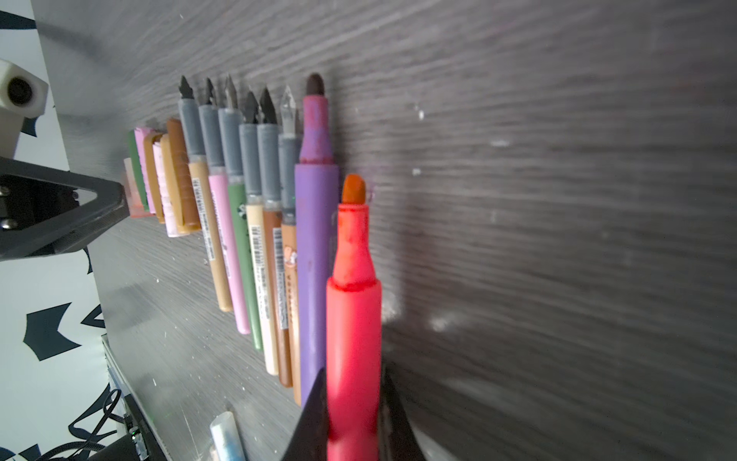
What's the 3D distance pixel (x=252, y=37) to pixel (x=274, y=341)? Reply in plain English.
Between pixel (x=252, y=37) and pixel (x=274, y=341), the distance is 0.122 m.
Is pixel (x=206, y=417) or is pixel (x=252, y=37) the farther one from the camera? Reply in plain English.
Of pixel (x=206, y=417) and pixel (x=252, y=37), the one sitting further away is pixel (x=206, y=417).
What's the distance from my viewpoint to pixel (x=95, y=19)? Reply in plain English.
From the viewpoint of this photo, pixel (x=95, y=19) is 0.226 m away.
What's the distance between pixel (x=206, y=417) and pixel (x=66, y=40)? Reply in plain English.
In the real scene, pixel (x=206, y=417) and pixel (x=66, y=40) are separated by 0.434 m, point to point.
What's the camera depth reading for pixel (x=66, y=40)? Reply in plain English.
Pixel (x=66, y=40) is at a depth of 0.309 m.
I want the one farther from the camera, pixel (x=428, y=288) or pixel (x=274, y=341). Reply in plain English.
From the camera's viewpoint, the farther of pixel (x=428, y=288) and pixel (x=274, y=341) is pixel (x=274, y=341).
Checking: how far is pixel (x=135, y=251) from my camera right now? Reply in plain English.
The z-distance from the camera to pixel (x=135, y=251) is 0.278 m.
